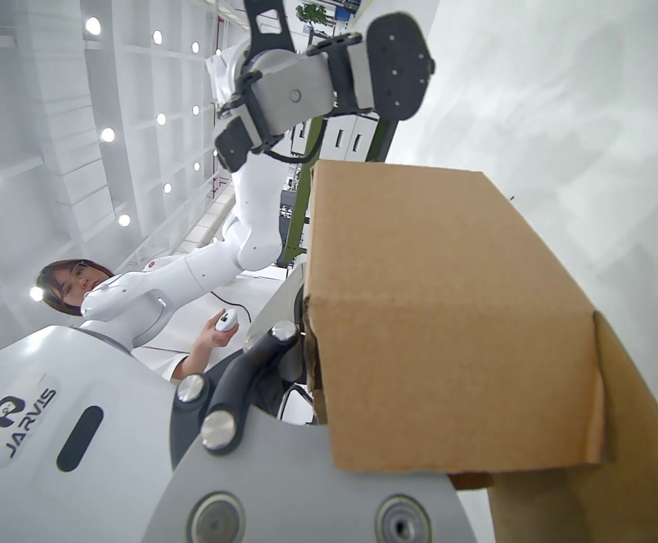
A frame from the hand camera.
In this picture, how far from the camera is the surface at 379,219 (mm)?
Approximately 86 mm.

Please tell me the depth of the surface at 552,96 as seen from the camera. Report lengths in mm.
Close to 190 mm.

Quick one: depth of the surface at 89,214 (mm)?
It's roughly 3803 mm from the lens.

Not the pixel distance, the real one: how far is the surface at 334,234 from the surface at 207,378 (mm)?
Roughly 58 mm.

